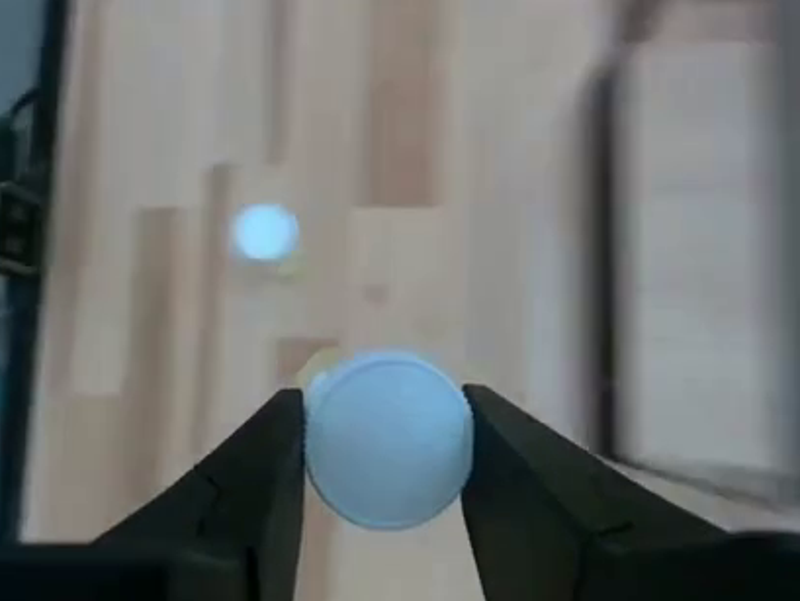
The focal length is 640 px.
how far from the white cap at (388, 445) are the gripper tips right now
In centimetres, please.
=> Straight-line range from the fingertips to the white cap at (388, 445): 1.5 cm.
